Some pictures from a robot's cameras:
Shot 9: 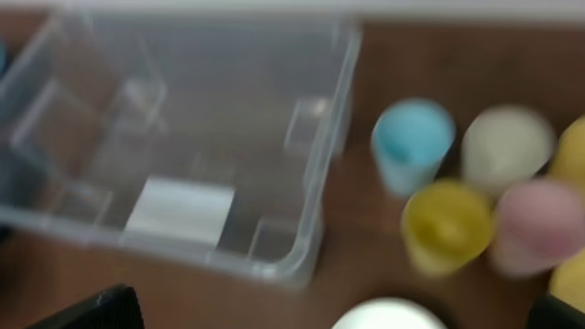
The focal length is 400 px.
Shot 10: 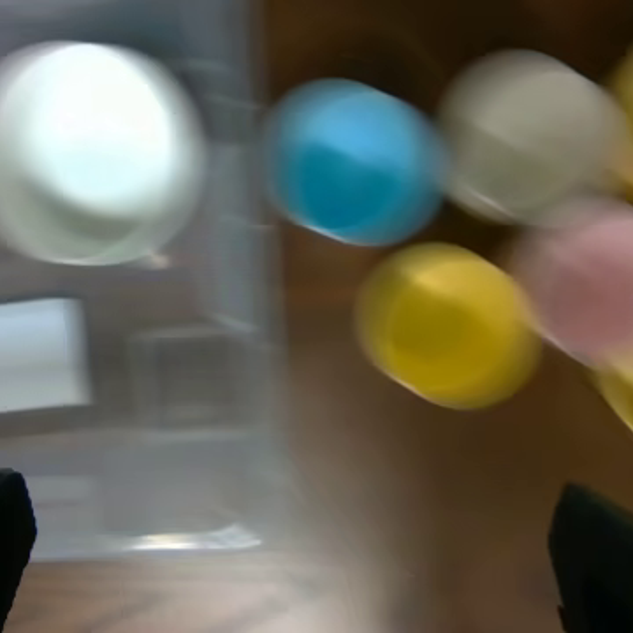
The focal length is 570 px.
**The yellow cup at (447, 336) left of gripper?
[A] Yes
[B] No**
B

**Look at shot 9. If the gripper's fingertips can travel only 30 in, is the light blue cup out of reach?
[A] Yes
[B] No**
B

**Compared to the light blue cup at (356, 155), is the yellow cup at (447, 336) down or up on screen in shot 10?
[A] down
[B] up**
A

